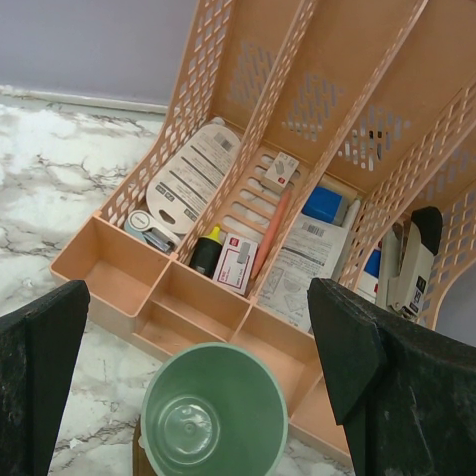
What's the remaining forward stroke to the mint green cup?

0.021m

Determine the left-right offset of the mint green cup from the fingertips.

0.007m to the right

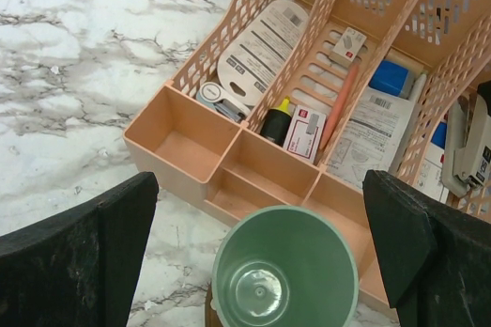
What's the remaining forward stroke to the mint green cup?

0.029m

Determine the left-right offset of the mint green cup from the fingertips.

0.016m to the right

